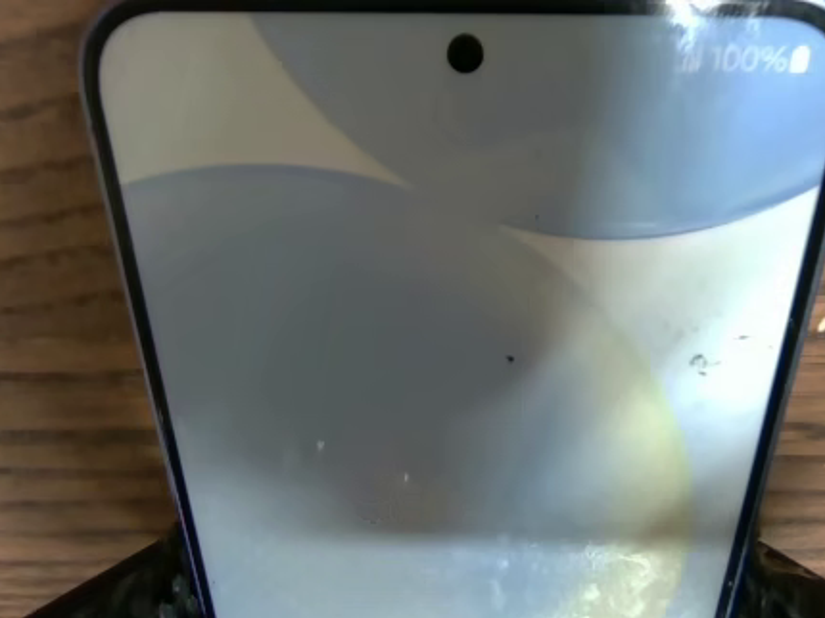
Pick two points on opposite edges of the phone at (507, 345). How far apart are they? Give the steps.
Real size ≈ 7.9 cm
Endpoints: (141, 345), (799, 345)
Size in pixels = 799 - 141 = 658 px
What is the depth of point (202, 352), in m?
0.075
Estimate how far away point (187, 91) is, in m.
0.063
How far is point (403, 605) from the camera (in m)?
0.090
